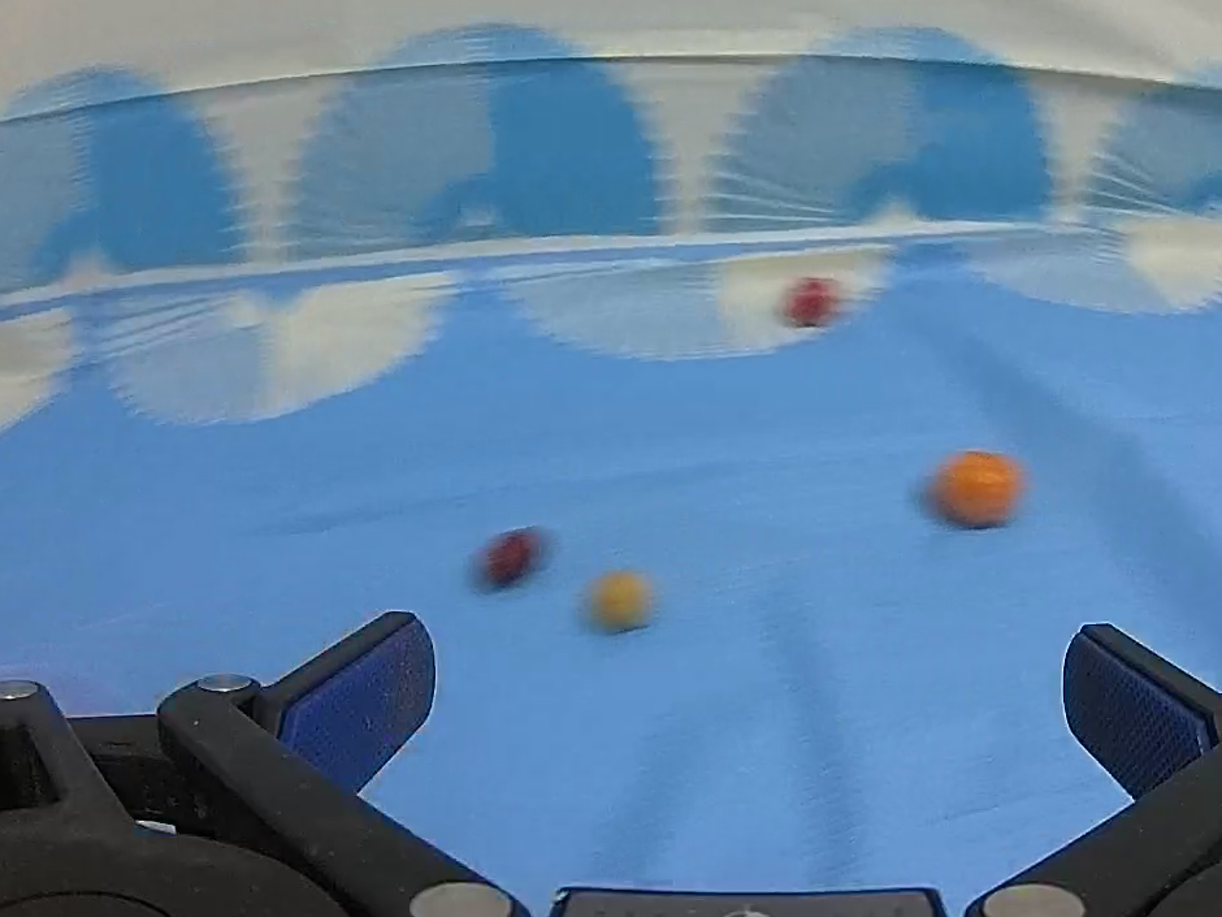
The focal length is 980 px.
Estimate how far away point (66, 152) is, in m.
0.551
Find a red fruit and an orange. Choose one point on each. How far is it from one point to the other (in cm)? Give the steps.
Red fruit: at (811, 305), depth ≈ 59.9 cm
Orange: at (978, 487), depth ≈ 44.0 cm
Gap across the image ≈ 12.0 cm
Depth gap = 59.9 - 44.0 = 15.9 cm
Straight-line distance = sqrt(gap across the image^2 + depth gap^2) = sqrt(12.0^2 + 15.9^2) = 19.9 cm
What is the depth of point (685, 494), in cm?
47.2
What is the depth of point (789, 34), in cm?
64.2
